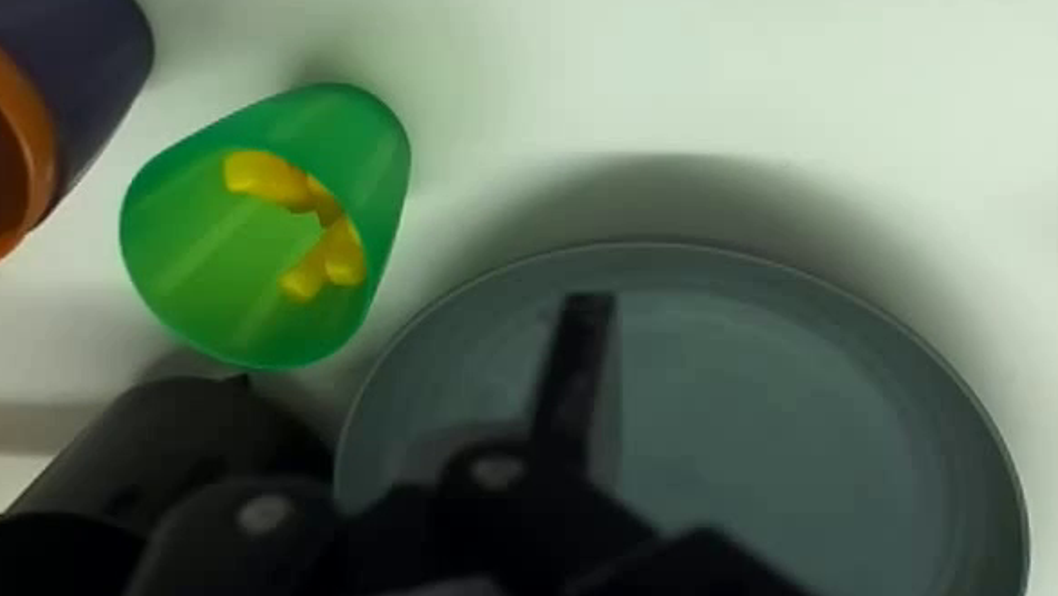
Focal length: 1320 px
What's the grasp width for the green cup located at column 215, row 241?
Approx. 8.8 centimeters.
